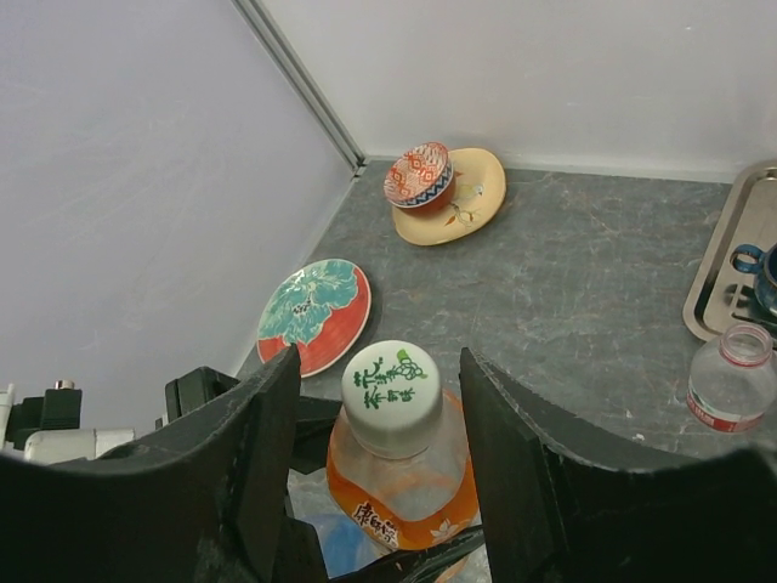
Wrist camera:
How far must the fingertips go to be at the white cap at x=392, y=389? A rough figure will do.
The gap is 1 centimeter.
